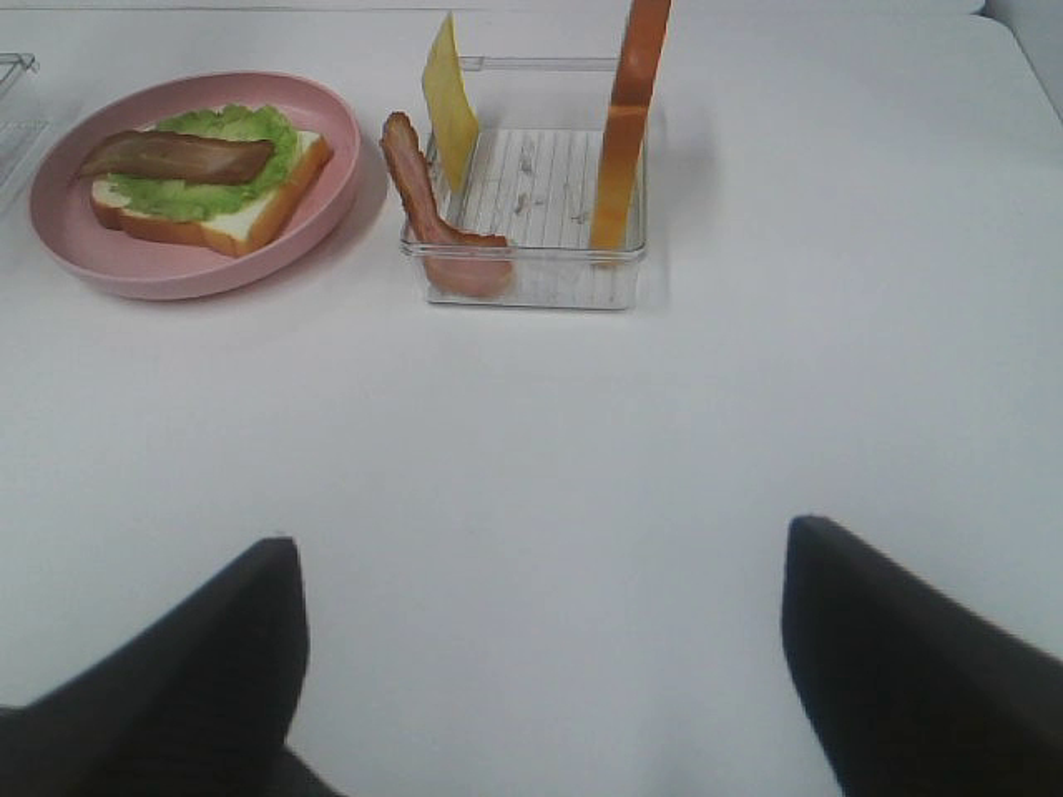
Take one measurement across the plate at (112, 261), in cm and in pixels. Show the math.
Real size ≈ 19.8 cm
Opposite edges: (36, 232), (359, 140)
Size in pixels = √((359 - 36)² + (232 - 140)²) = 336 px
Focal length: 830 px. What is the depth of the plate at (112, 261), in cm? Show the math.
Distance = focal length · real size / size in pixels = 830 · 19.8 / 336 = 48.9 cm
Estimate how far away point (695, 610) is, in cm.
35.8
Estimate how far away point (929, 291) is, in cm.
47.3
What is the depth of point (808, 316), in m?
0.46
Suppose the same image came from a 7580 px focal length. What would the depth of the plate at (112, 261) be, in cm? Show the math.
Distance = focal length · real size / size in pixels = 7580 · 19.8 / 336 = 446.7 cm
